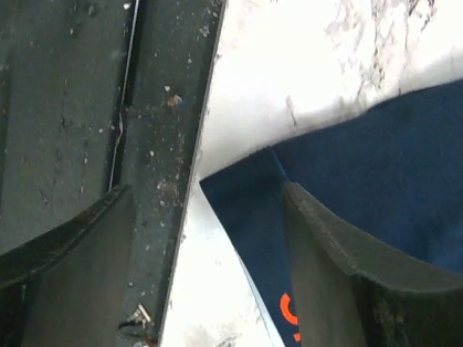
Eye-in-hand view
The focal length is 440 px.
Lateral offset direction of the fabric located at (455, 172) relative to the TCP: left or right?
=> right
